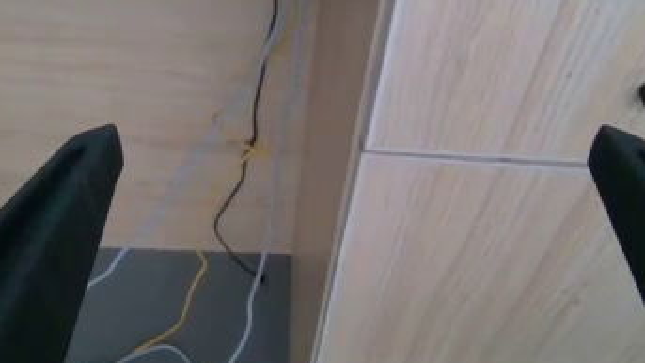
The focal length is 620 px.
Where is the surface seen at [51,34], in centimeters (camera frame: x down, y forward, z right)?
(-20.8, 86.1, -38.7)

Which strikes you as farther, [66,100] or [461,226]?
[66,100]

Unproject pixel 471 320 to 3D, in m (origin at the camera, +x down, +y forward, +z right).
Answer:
(0.132, 0.589, 0.139)

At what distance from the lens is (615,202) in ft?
0.408

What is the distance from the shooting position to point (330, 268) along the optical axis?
0.528 meters

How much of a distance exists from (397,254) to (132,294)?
2.576 feet

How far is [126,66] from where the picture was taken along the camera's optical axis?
2.965 ft

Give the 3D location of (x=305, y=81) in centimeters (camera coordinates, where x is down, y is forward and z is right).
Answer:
(-14.8, 91.9, -2.9)

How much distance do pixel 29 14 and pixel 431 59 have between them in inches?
26.73

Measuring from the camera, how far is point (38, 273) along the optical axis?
0.090m

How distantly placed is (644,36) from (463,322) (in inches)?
12.68

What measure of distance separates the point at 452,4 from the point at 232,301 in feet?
3.019

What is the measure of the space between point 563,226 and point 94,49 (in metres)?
0.686

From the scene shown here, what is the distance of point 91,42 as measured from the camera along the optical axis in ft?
2.853

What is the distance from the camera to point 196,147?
3.373ft

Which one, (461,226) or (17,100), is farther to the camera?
(17,100)

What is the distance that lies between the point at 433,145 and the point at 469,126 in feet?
0.097

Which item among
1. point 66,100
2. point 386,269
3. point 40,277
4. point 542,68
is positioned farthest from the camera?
point 66,100

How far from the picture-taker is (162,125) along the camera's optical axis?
988 millimetres

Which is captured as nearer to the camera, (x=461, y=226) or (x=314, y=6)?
(x=461, y=226)

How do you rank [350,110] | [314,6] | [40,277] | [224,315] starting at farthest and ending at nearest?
1. [224,315]
2. [314,6]
3. [350,110]
4. [40,277]

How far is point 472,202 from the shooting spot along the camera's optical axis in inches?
18.76

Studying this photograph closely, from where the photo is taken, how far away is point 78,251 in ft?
0.348
